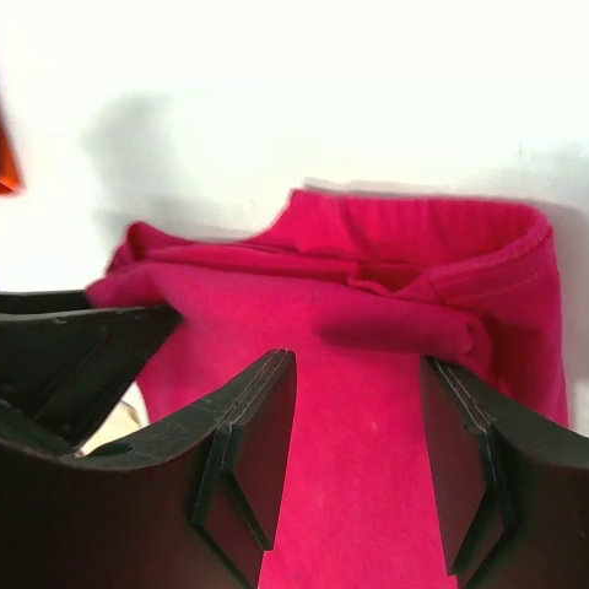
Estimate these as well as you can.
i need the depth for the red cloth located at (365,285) 15.7 cm
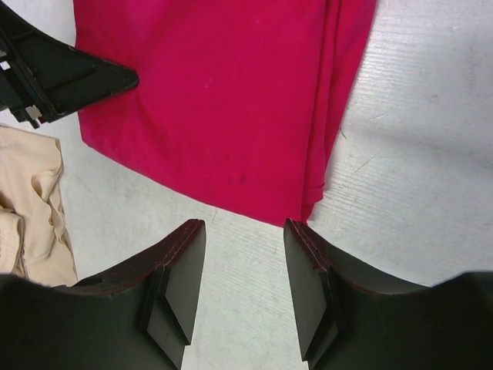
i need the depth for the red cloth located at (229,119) 23.3 cm
